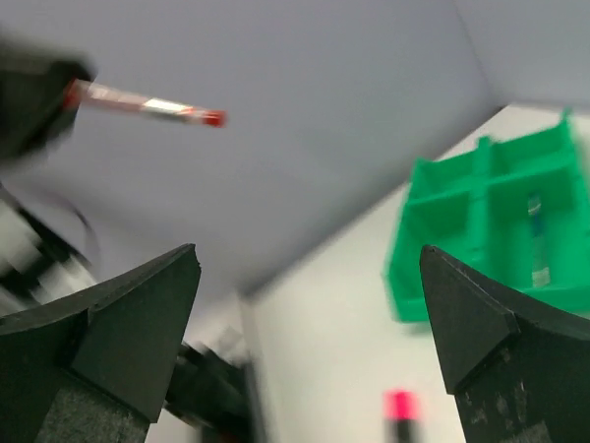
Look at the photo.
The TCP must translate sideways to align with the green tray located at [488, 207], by 22.3 cm to the right.
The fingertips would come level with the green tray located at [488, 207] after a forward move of 24.5 cm.
